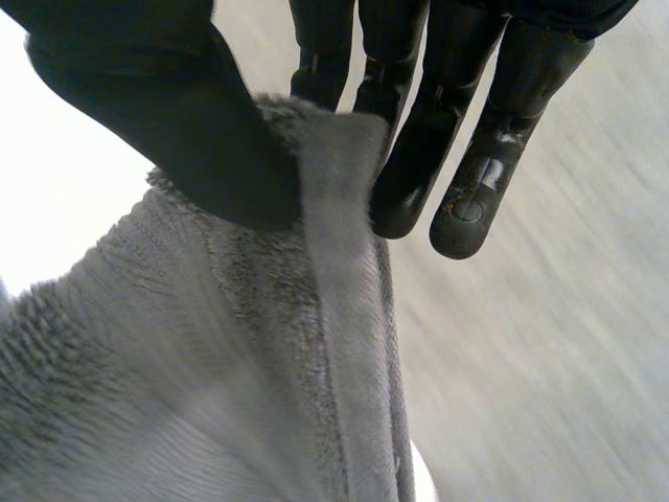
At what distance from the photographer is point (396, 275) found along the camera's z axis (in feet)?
2.092

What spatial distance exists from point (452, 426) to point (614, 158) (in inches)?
18.01

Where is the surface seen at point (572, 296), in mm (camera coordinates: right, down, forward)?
(334, 68, 566)

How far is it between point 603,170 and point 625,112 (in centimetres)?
7.3

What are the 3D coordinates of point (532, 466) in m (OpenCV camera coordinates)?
(0.315, 0.342, 0.636)

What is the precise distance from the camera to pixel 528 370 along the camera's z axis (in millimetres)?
606

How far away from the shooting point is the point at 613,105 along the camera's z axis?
1.664 feet

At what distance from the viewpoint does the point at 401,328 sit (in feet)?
2.146

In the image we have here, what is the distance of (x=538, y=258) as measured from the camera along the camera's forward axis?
569 millimetres

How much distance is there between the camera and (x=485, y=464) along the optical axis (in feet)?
2.164

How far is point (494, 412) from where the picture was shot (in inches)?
25.02

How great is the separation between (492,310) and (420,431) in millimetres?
243

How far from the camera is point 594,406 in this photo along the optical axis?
58.7 cm

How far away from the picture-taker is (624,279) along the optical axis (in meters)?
0.542

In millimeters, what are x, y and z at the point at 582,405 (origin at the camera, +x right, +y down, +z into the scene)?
(366, 229, 592)

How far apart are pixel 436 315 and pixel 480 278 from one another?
87mm

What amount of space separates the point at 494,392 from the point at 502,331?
102mm

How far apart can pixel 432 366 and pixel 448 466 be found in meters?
0.183
